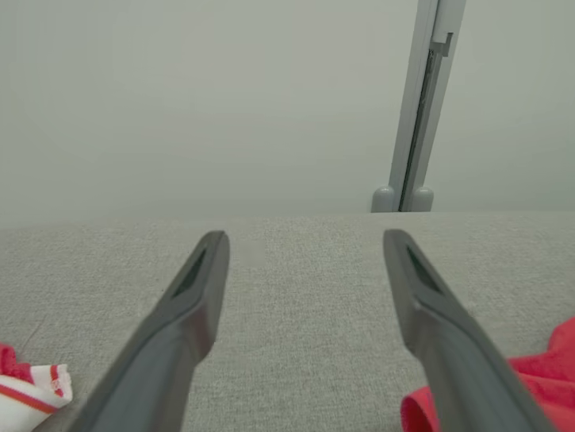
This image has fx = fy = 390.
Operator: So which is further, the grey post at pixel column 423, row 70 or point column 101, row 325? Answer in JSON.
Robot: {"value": "grey post at pixel column 423, row 70"}
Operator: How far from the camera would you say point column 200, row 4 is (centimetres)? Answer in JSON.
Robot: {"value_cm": 55.1}
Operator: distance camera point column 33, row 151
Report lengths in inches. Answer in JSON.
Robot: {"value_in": 25.6}
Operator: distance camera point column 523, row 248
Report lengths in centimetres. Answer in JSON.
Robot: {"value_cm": 32.4}
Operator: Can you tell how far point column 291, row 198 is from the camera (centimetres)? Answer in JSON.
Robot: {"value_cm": 71.9}
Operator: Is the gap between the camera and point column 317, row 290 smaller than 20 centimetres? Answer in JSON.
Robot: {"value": false}
